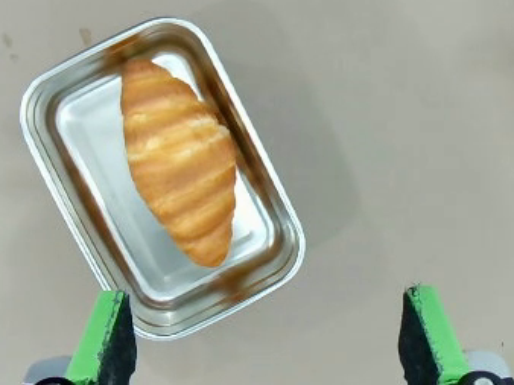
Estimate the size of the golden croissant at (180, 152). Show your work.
Physical size: about 12.4 cm
Edges: (171, 75), (194, 262)
Size in pixels = sqrt((194 - 171)^2 + (262 - 75)^2) = 188 px
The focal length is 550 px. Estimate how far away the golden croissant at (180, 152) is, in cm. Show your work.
Depth = focal length * physical size / size in pixels = 550 * 12.4 / 188 = 36.3 cm
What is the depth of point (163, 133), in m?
0.340
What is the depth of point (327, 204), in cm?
39.7
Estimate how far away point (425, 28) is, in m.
0.401
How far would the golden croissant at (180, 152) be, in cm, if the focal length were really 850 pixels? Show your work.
Depth = focal length * physical size / size in pixels = 850 * 12.4 / 188 = 56.1 cm
